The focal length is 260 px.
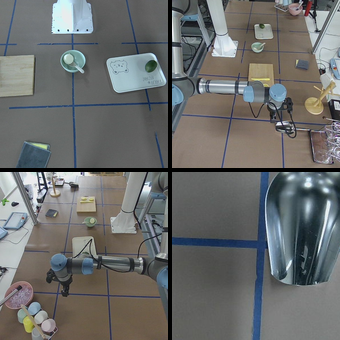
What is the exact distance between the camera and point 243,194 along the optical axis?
341 millimetres

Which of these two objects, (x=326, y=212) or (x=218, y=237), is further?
(x=218, y=237)

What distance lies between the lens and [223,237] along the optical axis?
13.44 inches

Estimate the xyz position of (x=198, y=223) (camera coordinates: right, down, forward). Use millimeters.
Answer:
(-76, -42, 343)

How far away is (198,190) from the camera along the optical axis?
13.49 inches

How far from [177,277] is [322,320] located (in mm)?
196

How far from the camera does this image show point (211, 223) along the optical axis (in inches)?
13.46

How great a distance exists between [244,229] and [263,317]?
0.383 ft

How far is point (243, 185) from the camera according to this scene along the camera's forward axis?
0.34 meters

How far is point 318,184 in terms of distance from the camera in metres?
0.29

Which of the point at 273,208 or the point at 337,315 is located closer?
the point at 273,208

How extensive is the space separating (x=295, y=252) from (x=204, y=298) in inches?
5.29

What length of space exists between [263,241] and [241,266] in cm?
4.3

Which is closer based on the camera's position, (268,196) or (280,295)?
(268,196)

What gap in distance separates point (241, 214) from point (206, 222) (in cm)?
4.7

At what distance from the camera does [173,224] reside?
34.4 cm

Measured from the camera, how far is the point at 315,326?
1.103 ft

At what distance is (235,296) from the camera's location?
34.0cm

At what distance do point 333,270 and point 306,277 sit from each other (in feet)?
0.14

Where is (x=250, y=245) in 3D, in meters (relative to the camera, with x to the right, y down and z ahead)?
(-0.007, -0.014, 0.340)

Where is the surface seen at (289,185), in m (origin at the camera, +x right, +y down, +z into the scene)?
(0.037, -0.079, 0.294)
